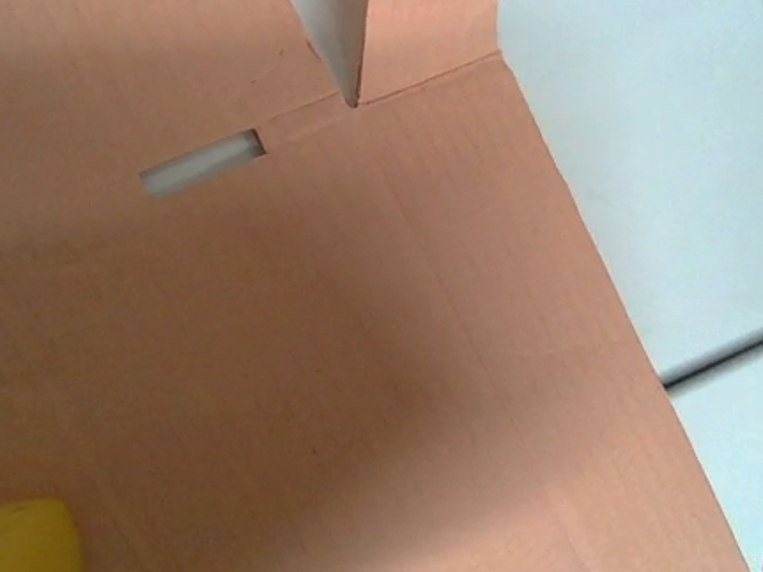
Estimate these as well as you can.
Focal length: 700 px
To center on the paper box @ (333, 390), the arm must translate left.
In end-effector coordinates, the vertical delta from the gripper's pointing axis to the paper box @ (333, 390) is 0.006 m up.
Along where the gripper points, the separation between its tips and the paper box @ (333, 390) is 0.025 m.
